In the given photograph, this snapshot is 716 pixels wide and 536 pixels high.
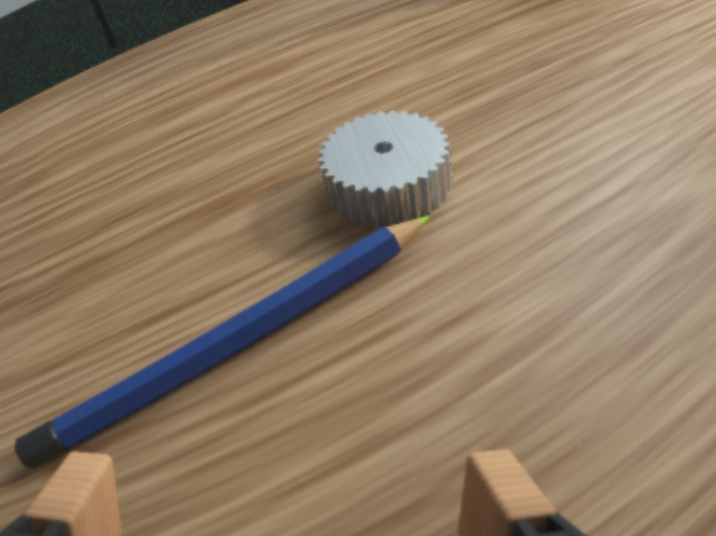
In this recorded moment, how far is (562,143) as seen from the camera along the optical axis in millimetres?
187

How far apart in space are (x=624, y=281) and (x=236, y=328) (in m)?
0.102

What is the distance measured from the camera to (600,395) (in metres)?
0.127

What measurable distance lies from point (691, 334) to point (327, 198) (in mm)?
116

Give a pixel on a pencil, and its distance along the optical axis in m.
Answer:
[212,346], 0.142 m

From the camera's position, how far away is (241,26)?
29.3cm

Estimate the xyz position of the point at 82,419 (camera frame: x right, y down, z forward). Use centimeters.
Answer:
(-6.7, 3.9, 13.1)

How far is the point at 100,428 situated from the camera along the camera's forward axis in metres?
0.133

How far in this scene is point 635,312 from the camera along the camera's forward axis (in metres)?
0.140

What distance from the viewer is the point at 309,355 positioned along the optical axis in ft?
0.482

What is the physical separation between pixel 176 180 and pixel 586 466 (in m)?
0.165

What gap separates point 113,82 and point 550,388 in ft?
0.842

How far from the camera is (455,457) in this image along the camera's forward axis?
12.3 centimetres

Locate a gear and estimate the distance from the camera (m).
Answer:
[390,176], 0.166 m

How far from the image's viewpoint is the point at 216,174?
0.204 metres

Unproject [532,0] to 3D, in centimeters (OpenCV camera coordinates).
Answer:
(9.0, -13.0, 26.3)
